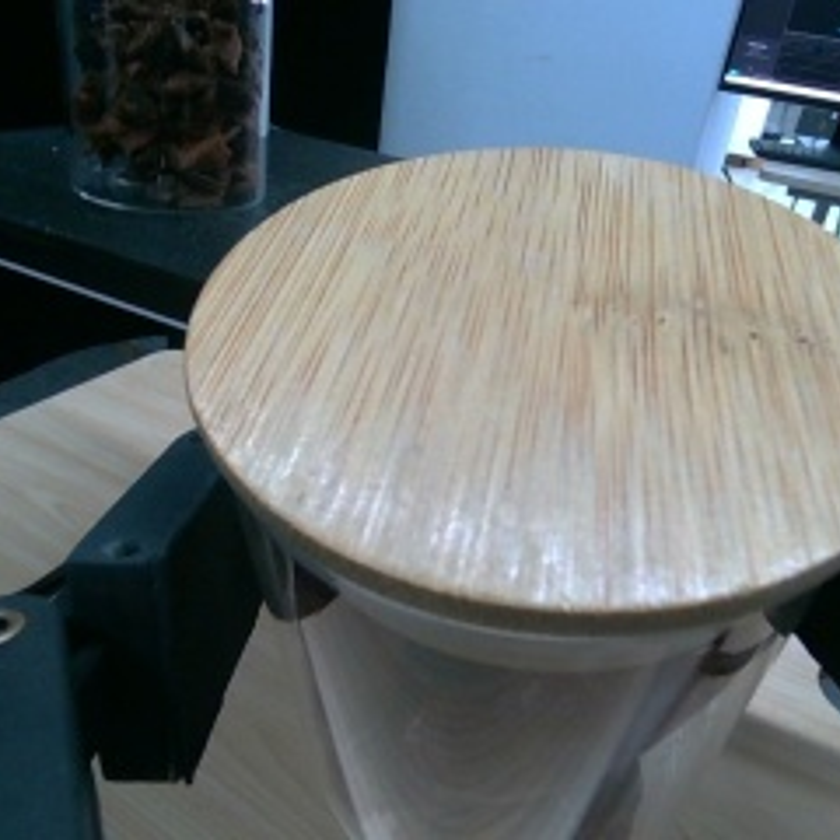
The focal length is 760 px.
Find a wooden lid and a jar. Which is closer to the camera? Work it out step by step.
Wooden lid: at (568, 390), depth ~ 6.6 cm
Jar: at (166, 57), depth ~ 20.7 cm
Compare the depths: 6.6 < 20.7
Closer: wooden lid
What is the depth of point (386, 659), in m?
0.06
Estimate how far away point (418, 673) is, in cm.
6.1
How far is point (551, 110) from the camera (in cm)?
153.6
